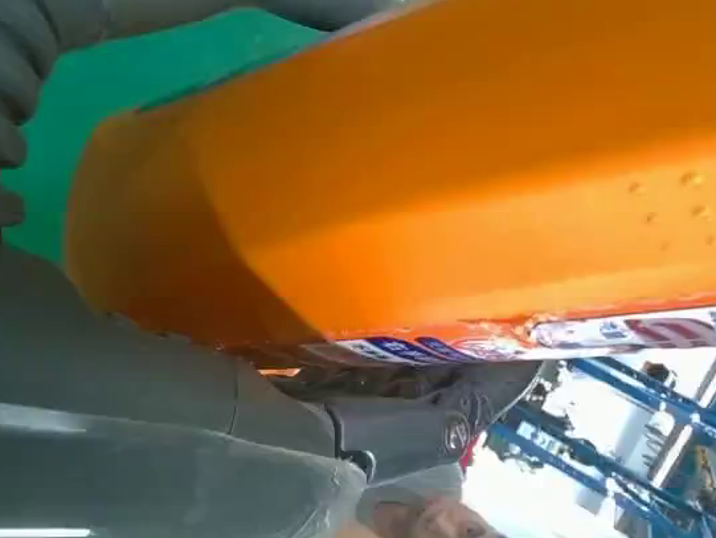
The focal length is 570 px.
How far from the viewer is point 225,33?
1.154 feet

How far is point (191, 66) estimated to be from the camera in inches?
13.43

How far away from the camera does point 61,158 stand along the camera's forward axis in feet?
0.97

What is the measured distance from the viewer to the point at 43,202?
0.979 feet

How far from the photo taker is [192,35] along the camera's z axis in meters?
0.33
